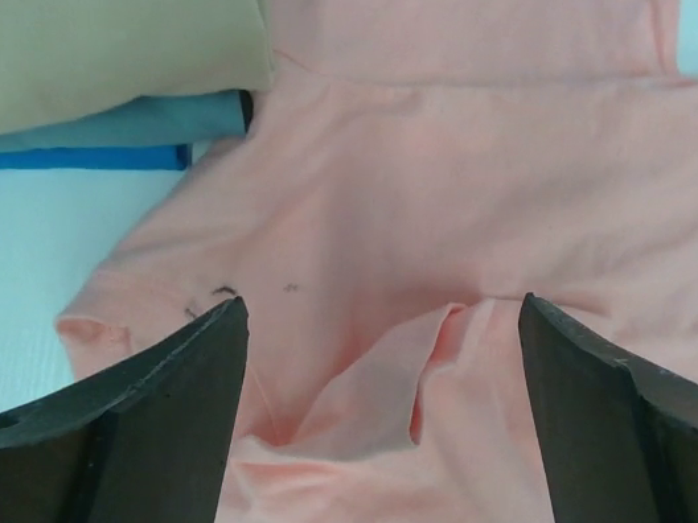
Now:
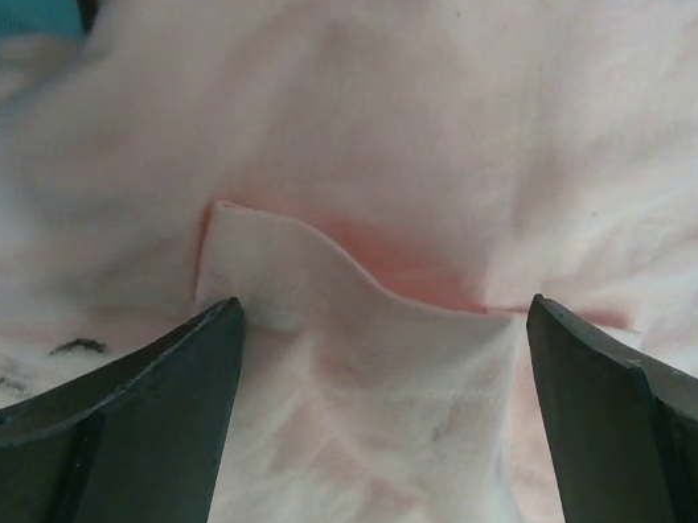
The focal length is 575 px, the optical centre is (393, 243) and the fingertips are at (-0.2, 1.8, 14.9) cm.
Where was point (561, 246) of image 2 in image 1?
[532, 250]
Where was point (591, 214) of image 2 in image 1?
[548, 227]
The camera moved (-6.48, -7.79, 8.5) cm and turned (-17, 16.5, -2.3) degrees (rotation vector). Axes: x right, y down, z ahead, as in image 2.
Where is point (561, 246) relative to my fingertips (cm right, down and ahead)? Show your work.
In image 1: (532, 250)
Lens distortion: small
Without the rotation = (532, 250) rotated by (17, -16.5, 2.3) degrees = (368, 78)
Parallax in x = 368 - 561 = -193 px
Pixels from centre = 368 - 393 = -25 px
Depth = (focal length * move right - pixels from centre * move ahead) / parallax = (575 * (-6.48) - (-25) * 8.5) / (-193) = (-3726 - (-212.5)) / (-193) = -3513.5 / (-193) = 18.2 cm
Right of the camera = (x - centre x) * depth / focal length = (561 - 393) * 18.2 / 575 = 5.3 cm
Down from the camera = (y - centre y) * depth / focal length = (246 - 243) * 18.2 / 575 = 0.1 cm
Offset = (right, down, depth) - fingertips = (5.3, 0.1, 18.2) - (-0.2, 1.8, 14.9) = (5.5, -1.7, 3.3) cm
Between the fingers? no
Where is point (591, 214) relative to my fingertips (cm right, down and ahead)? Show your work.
In image 1: (548, 227)
Lens distortion: small
Without the rotation = (548, 227) rotated by (17, -16.5, 2.3) degrees = (385, 55)
Parallax in x = 385 - 591 = -206 px
Pixels from centre = 385 - 393 = -8 px
Depth = (focal length * move right - pixels from centre * move ahead) / parallax = (575 * (-6.48) - (-8) * 8.5) / (-206) = (-3726 - (-68)) / (-206) = -3658 / (-206) = 17.8 cm
Right of the camera = (x - centre x) * depth / focal length = (591 - 393) * 17.8 / 575 = 6.1 cm
Down from the camera = (y - centre y) * depth / focal length = (214 - 243) * 17.8 / 575 = -0.9 cm
Offset = (right, down, depth) - fingertips = (6.1, -0.9, 17.8) - (-0.2, 1.8, 14.9) = (6.3, -2.7, 2.9) cm
Between the fingers? no
